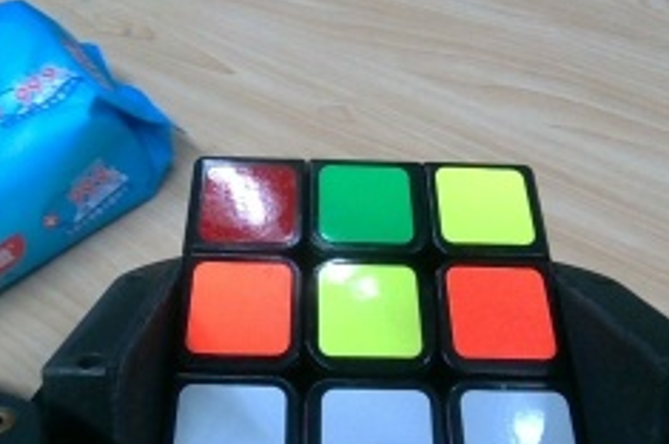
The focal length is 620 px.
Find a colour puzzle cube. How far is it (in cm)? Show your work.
Position in the image: (371, 419)
Edge pixels: (178, 352), (571, 361)
Size in pixels = √((571 - 178)² + (361 - 352)²) = 393 px
True size ≈ 5.8 cm
Distance = focal length · true size / size in pixels = 620 · 5.8 / 393 = 9.2 cm
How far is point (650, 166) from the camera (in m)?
0.27
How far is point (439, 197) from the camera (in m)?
0.11
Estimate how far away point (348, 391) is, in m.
0.09
